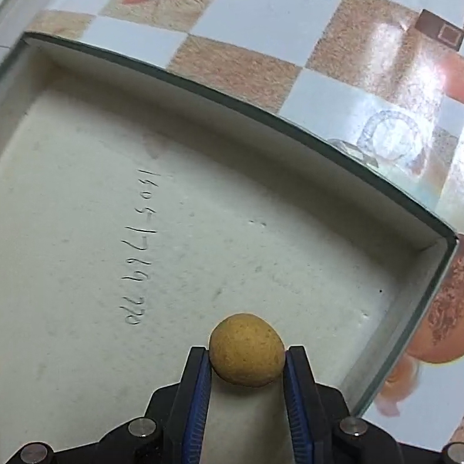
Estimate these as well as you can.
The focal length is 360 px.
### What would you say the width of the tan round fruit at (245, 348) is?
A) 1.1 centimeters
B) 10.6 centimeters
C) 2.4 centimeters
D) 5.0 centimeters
C

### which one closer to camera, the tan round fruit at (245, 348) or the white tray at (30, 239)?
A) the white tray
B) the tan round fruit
B

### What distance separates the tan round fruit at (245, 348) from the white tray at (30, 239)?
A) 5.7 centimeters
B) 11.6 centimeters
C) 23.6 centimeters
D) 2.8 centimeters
B

